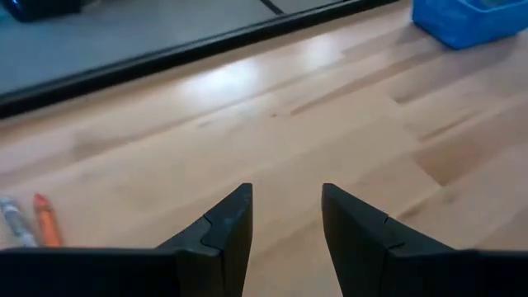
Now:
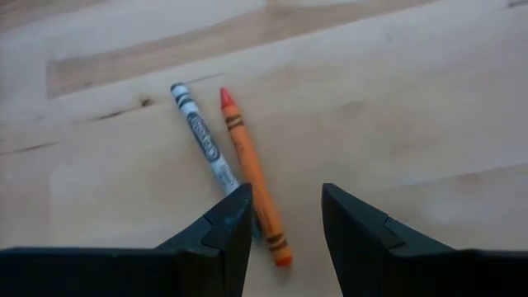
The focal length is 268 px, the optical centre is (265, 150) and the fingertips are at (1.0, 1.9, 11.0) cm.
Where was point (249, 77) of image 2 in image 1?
[57, 184]
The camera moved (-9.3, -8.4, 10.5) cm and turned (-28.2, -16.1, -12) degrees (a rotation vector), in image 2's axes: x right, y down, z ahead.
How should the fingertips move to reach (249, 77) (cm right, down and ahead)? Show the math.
Same point in image 1: (57, 184)
Lens distortion: small
Without the rotation = (57, 184) rotated by (28.2, 16.1, 12) degrees = (157, 18)
Parallax in x = 157 - 249 = -92 px
Pixels from centre = 157 - 265 = -108 px
Depth = (focal length * move right - pixels from centre * move ahead) / parallax = (268 * (-9.3) - (-108) * 10.5) / (-92) = (-2492.4 - (-1134)) / (-92) = -1358.4 / (-92) = 14.8 cm
Right of the camera = (x - centre x) * depth / focal length = (249 - 265) * 14.8 / 268 = -0.9 cm
Down from the camera = (y - centre y) * depth / focal length = (77 - 150) * 14.8 / 268 = -4.0 cm
Offset = (right, down, depth) - fingertips = (-0.9, -4.0, 14.8) - (1.0, 1.9, 11.0) = (-1.9, -5.9, 3.8) cm
Is that point where the fingertips would close? no
